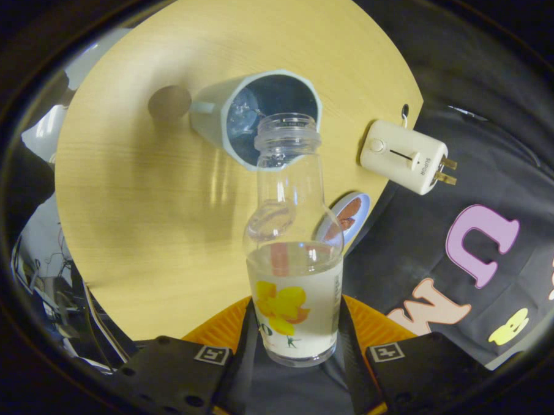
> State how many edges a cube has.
A cube has 12 edges.
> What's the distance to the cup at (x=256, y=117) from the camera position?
0.221 m.
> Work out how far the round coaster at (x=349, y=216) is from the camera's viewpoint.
0.507 m.
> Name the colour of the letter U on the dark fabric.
Purple
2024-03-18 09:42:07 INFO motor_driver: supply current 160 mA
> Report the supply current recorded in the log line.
160 mA
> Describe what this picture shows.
A gripper holds a clear bottle of cloudy liquid with a yellow flower design, over a wooden tabletop with a light blue cup and a white plug-in device, beside dark fabric with colourful letters.
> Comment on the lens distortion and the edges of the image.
Wide fisheye view with dark edges
